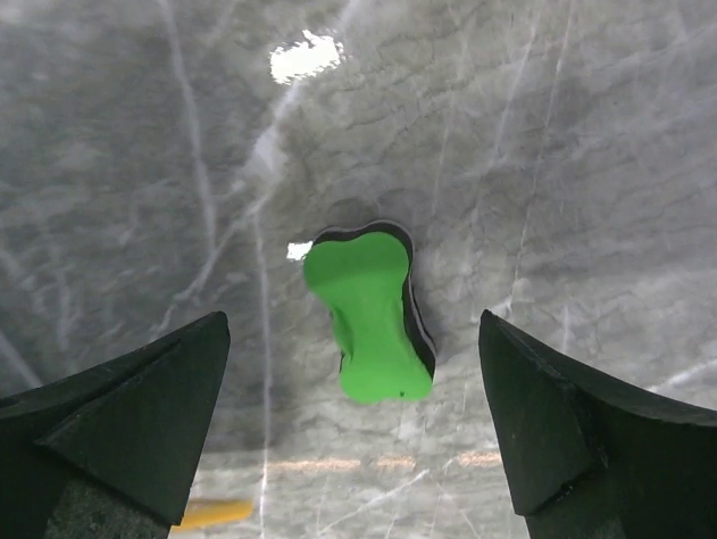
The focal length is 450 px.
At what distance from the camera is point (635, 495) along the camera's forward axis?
0.202 feet

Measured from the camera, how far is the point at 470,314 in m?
0.177

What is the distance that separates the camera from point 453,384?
19.6cm

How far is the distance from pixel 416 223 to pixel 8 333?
21.7 centimetres

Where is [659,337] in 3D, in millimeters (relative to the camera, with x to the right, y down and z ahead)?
(115, 26, 167)

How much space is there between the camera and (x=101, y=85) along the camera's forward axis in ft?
0.522

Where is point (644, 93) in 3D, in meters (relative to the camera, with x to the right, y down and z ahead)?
(0.086, -0.053, 0.130)

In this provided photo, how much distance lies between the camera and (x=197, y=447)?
124 millimetres

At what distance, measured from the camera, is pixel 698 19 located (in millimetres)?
120

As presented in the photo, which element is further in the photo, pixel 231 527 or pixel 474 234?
pixel 231 527

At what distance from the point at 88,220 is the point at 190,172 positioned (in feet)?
0.183

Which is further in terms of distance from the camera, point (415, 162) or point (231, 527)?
point (231, 527)

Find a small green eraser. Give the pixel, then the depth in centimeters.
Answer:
(370, 326), 16.3 centimeters

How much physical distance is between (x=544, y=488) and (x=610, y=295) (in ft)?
0.321

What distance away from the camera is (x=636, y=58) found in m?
0.127

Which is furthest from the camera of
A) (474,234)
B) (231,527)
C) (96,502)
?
(231,527)

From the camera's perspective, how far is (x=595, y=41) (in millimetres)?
126

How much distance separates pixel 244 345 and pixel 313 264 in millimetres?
71
